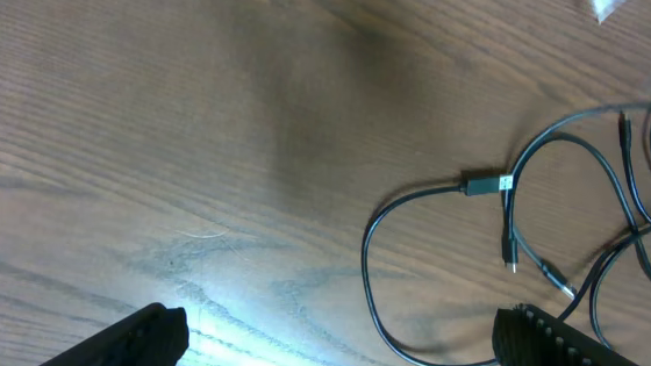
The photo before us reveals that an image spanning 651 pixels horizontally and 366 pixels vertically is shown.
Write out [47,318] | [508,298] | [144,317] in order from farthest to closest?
1. [508,298]
2. [47,318]
3. [144,317]

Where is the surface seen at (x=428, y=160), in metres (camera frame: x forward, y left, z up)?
(0.311, -0.086, 0.018)

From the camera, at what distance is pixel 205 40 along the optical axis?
29.8 centimetres

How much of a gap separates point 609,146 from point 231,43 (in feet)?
1.127

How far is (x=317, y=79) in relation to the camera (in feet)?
1.002

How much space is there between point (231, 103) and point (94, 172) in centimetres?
11.0

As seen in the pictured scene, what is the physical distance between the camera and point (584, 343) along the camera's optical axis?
69 millimetres

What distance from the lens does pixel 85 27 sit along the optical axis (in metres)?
0.289

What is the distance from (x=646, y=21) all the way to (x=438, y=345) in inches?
14.29

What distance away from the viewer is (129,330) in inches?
3.07

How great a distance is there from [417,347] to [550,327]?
244 mm

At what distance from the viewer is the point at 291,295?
0.288 meters

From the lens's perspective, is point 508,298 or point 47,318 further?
point 508,298

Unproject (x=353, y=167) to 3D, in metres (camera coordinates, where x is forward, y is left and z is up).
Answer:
(0.303, -0.023, 0.012)

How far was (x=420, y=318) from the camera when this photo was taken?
0.298 metres

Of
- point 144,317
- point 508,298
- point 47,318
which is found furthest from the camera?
point 508,298

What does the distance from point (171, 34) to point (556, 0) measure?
1.104 feet

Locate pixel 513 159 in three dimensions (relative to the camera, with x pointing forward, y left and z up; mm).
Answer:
(320, -163, 20)

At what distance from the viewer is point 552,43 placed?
33.4cm

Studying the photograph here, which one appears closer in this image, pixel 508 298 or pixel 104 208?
pixel 104 208

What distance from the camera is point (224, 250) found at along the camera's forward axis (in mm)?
285

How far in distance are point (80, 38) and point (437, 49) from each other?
278mm

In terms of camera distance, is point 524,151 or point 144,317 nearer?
point 144,317
